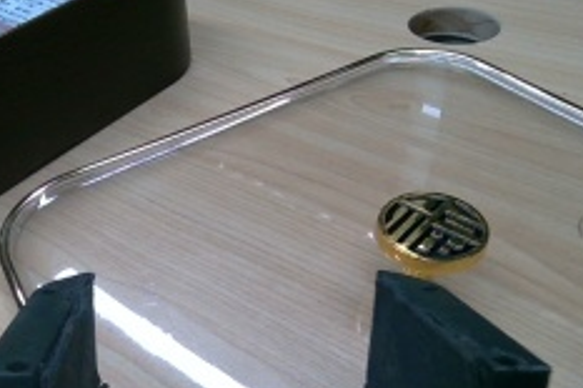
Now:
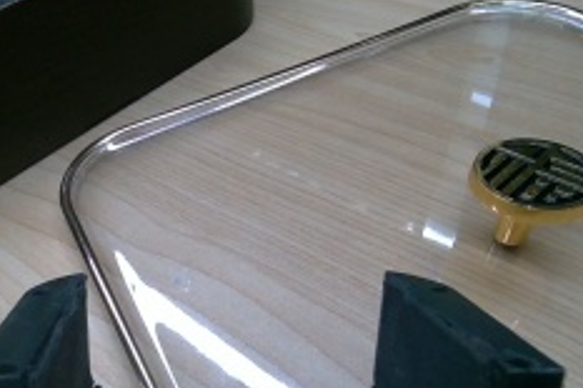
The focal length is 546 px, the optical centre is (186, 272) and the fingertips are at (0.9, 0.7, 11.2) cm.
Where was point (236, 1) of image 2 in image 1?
[175, 45]
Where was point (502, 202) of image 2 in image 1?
[402, 254]
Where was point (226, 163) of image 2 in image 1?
[159, 210]
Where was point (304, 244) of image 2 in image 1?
[229, 289]
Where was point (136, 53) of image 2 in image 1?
[74, 102]
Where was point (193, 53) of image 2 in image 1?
[132, 99]
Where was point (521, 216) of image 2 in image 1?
[419, 267]
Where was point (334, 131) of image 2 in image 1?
[262, 177]
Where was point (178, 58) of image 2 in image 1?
[118, 104]
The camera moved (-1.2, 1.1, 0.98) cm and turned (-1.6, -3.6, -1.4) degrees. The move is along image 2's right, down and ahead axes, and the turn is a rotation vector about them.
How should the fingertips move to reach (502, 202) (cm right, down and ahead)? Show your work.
Same point in image 1: (402, 254)
Lens distortion: small
With the camera's turn undone = (402, 254) rotated by (1.6, 3.6, 1.4) degrees = (444, 244)
Shift in x = 444 - 502 = -58 px
Pixels from centre = 444 - 186 = 258 px
Depth = (focal length * move right - pixels from centre * move ahead) / shift = (546 * (-1.2) - 258 * 0.98) / (-58) = (-655.2 - 252.84) / (-58) = -908.04 / (-58) = 15.7 cm
Right of the camera = (x - centre x) * depth / focal length = (502 - 186) * 15.7 / 546 = 9.1 cm
Down from the camera = (y - centre y) * depth / focal length = (202 - 272) * 15.7 / 546 = -2.0 cm
From the fingertips = (right, down, depth) - fingertips = (9.1, -2.0, 15.7) - (0.9, 0.7, 11.2) = (8.2, -2.7, 4.5) cm
If I closed now, would that point be between the fingertips? no
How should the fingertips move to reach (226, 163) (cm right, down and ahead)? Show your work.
Same point in image 1: (159, 210)
Lens distortion: small
With the camera's turn undone = (159, 210) rotated by (1.6, 3.6, 1.4) degrees = (195, 194)
Shift in x = 195 - 226 = -31 px
Pixels from centre = 195 - 186 = 9 px
Depth = (focal length * move right - pixels from centre * move ahead) / shift = (546 * (-1.2) - 9 * 0.98) / (-31) = (-655.2 - 8.82) / (-31) = -664.02 / (-31) = 21.4 cm
Right of the camera = (x - centre x) * depth / focal length = (226 - 186) * 21.4 / 546 = 1.6 cm
Down from the camera = (y - centre y) * depth / focal length = (163 - 272) * 21.4 / 546 = -4.3 cm
From the fingertips = (right, down, depth) - fingertips = (1.6, -4.3, 21.4) - (0.9, 0.7, 11.2) = (0.7, -5.0, 10.2) cm
If I closed now, would that point be between the fingertips? no
